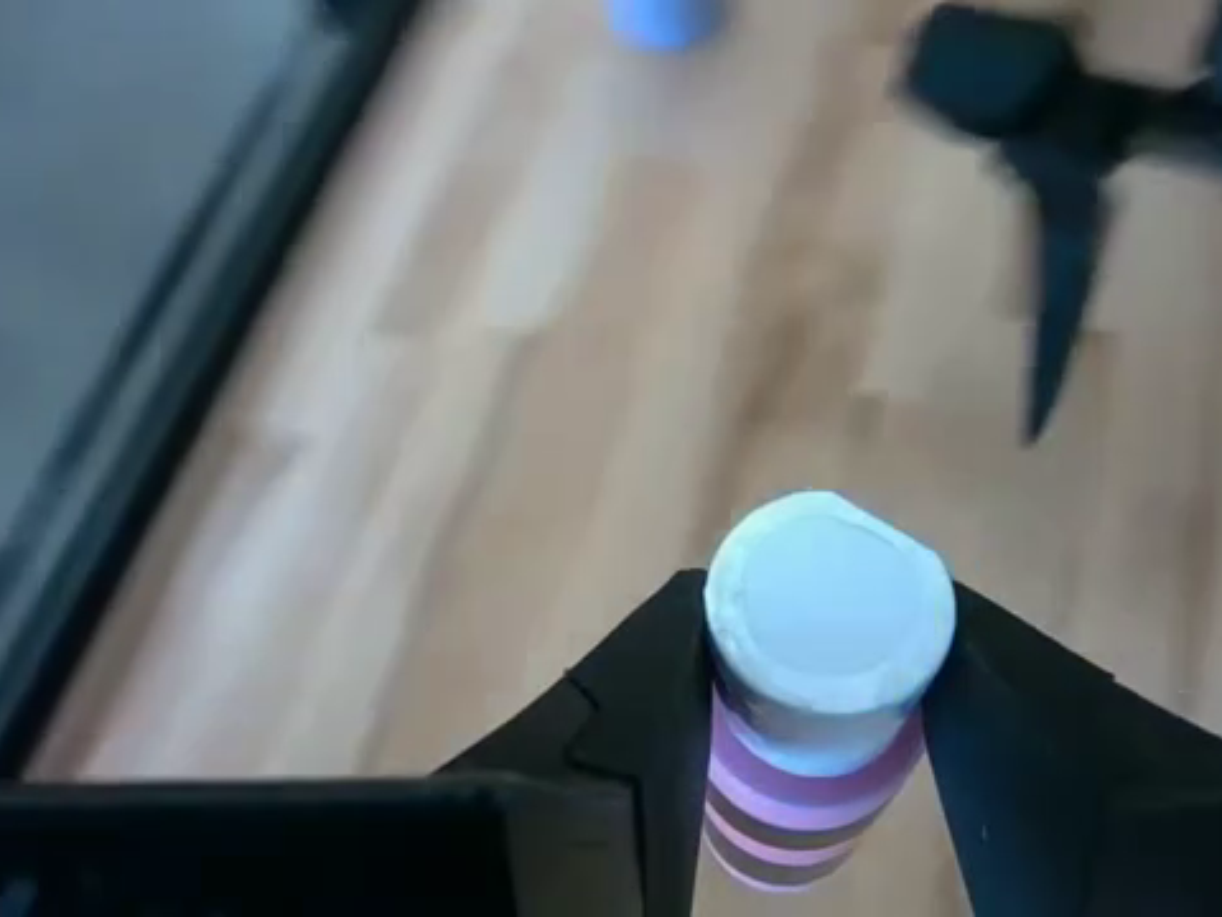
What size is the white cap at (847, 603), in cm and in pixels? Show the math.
Actual size ≈ 2.7 cm
Endpoints: (706, 603), (953, 603)
Apparent size = 953 - 706 = 247 px
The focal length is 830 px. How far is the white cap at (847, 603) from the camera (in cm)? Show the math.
Distance from the camera = focal length × actual size / apparent size = 830 × 2.7 / 247 = 9.1 cm
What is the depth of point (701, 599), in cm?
9.7
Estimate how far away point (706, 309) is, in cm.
33.9
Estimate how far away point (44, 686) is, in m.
0.32
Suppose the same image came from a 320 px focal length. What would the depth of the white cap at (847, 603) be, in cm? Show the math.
Distance from the camera = focal length × actual size / apparent size = 320 × 2.7 / 247 = 3.5 cm
